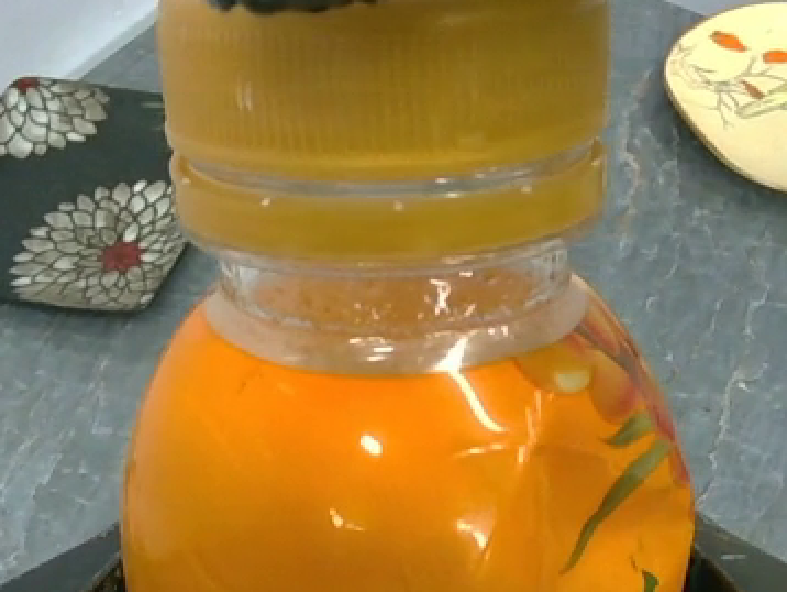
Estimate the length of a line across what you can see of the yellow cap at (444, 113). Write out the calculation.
Real size: about 3.6 cm
Endpoints: (168, 122), (605, 109)
Apparent size = sqrt((605 - 168)^2 + (122 - 109)^2) = 437 px
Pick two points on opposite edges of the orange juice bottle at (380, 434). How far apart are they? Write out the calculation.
Real size: about 5.3 cm
Endpoints: (135, 434), (673, 434)
Apparent size = 673 - 135 = 538 px
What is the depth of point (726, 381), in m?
0.518
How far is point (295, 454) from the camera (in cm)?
7.1
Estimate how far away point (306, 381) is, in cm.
7.3
